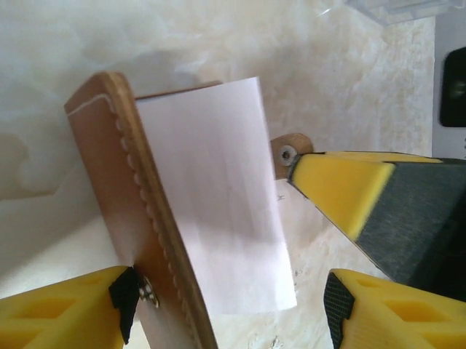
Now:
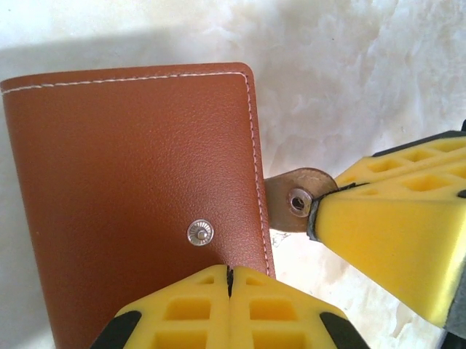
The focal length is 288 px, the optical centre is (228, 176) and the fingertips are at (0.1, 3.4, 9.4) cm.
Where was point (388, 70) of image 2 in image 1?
[363, 106]
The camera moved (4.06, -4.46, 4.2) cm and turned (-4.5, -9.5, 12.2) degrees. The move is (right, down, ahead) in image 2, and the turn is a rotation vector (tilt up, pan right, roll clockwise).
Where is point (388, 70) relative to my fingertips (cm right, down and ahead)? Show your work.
Same point in image 1: (363, 106)
Lens distortion: small
Without the rotation = (363, 106) rotated by (4.5, 9.5, -12.2) degrees = (408, 37)
Shift in y = 37 - 70 = -33 px
Pixels from centre = 37 - 176 = -139 px
Depth = (focal length * move down - pixels from centre * move ahead) / shift = (288 * (-4.46) - (-139) * 4.2) / (-33) = (-1284.48 - (-583.8)) / (-33) = -700.68 / (-33) = 21.2 cm
Right of the camera ≈ 12.0 cm
Down from the camera ≈ -8.0 cm
Offset = (right, down, depth) - fingertips = (12.0, -8.0, 21.2) - (0.1, 3.4, 9.4) = (11.9, -11.4, 11.8) cm
Between the fingers? no
